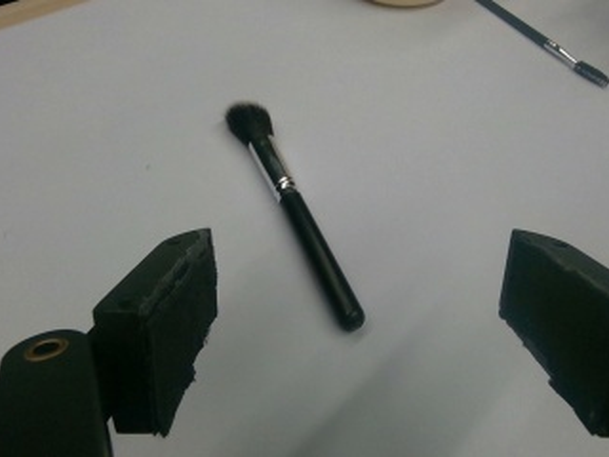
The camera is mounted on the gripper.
Input: How much larger is the depth of the spot at (x=143, y=58) than that of the spot at (x=385, y=269)?
Output: by 10.7cm
Input: Identify the one closer to the camera: the black makeup brush at (x=297, y=218) or the thin black spoolie wand at (x=541, y=42).
Output: That would be the black makeup brush.
Input: For the spot at (x=111, y=339) and the spot at (x=286, y=309), which is farther from the camera?
Output: The spot at (x=286, y=309), I'd say.
